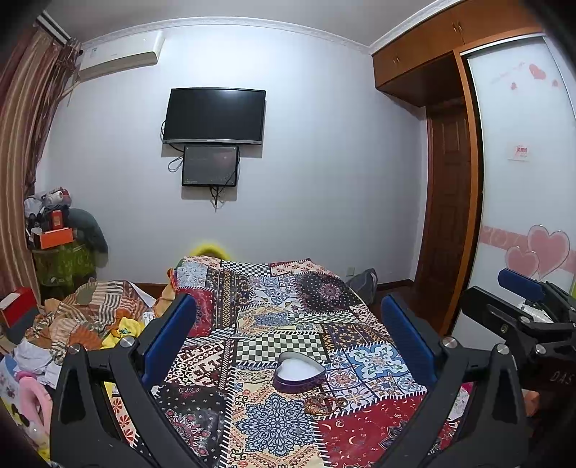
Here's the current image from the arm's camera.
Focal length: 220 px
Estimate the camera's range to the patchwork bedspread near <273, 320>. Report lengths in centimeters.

around 63.5 centimeters

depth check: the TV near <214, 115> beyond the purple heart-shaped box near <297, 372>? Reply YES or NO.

YES

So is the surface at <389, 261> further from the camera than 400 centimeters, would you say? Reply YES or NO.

NO

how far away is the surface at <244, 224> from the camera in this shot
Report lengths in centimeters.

around 163.7 centimeters

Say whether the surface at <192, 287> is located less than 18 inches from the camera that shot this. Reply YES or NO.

NO

